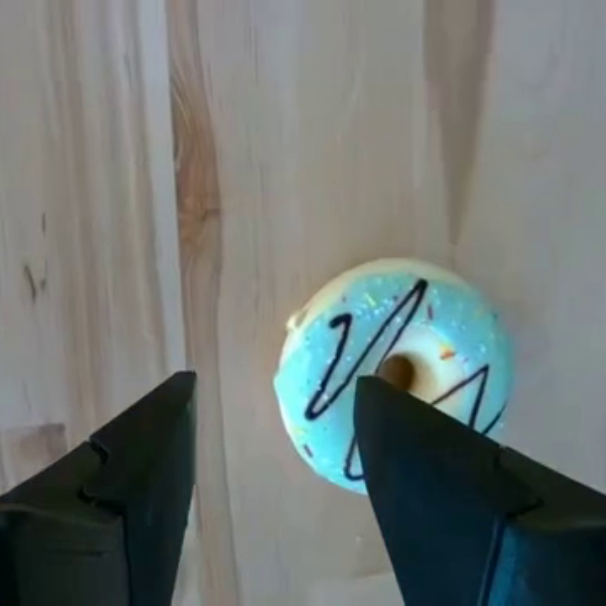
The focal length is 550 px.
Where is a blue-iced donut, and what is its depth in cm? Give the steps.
Position in the image: (396, 312)
Opposite edges: (282, 415), (496, 318)
Size in pixels = √((496 − 282)² + (415 − 318)²) = 235 px
Real size ≈ 8.2 cm
Depth = focal length × real size ÷ size in pixels = 550 × 8.2 ÷ 235 = 19.2 cm
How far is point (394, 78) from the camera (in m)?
0.202
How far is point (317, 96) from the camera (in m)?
0.198
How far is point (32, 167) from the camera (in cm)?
18.4
